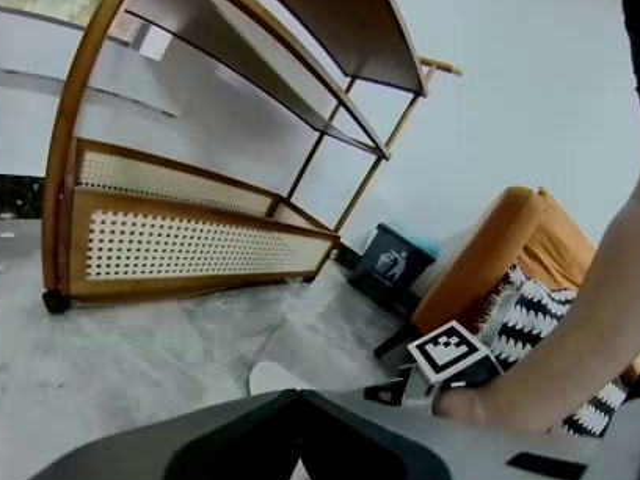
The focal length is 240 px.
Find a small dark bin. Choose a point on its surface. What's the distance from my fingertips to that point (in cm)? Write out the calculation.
Where the fingertips would meet: pixel (315, 384), depth ≈ 11.0 cm
Small dark bin: pixel (391, 264), depth ≈ 91.4 cm
Ahead = object depth − fingertip depth = 91.4 − 11.0 = 80.4 cm
Right of the fingertips ≈ 36.0 cm
Down from the fingertips ≈ -9.9 cm
Total distance = √(ahead² + right² + down²) = √(80.4² + 36.0² + (-9.9)²) = 88.6 cm
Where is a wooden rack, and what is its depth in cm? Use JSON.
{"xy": [130, 223], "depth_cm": 26.4}
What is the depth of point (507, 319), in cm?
35.5
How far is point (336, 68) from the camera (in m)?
0.616
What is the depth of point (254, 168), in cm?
71.0
